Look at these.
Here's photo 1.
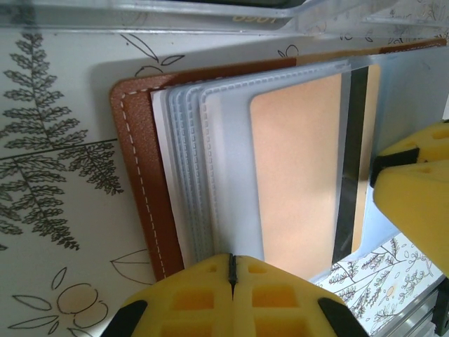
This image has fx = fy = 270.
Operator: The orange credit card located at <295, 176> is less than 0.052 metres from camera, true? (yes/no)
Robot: no
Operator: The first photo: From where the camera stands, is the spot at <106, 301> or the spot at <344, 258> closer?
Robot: the spot at <106, 301>
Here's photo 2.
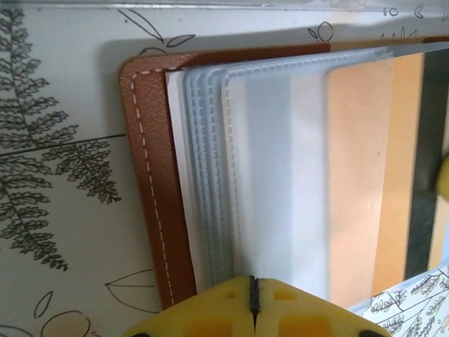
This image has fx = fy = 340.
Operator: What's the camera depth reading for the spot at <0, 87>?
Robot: about 0.065 metres
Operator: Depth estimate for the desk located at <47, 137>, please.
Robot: about 0.071 metres
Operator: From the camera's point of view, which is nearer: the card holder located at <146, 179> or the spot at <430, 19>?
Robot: the card holder located at <146, 179>
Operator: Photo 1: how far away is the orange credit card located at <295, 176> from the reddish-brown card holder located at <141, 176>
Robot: about 0.051 metres
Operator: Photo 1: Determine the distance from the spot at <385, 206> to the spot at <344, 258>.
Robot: about 0.040 metres
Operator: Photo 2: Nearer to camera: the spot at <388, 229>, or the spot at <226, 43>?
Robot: the spot at <226, 43>
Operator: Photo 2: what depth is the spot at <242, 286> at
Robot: about 0.083 metres
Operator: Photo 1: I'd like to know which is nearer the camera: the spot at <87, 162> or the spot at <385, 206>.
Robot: the spot at <87, 162>
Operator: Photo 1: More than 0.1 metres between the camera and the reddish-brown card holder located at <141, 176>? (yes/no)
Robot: no
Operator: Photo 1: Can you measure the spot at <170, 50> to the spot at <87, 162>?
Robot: about 0.037 metres
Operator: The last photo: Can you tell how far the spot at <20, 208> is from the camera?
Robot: about 0.072 metres
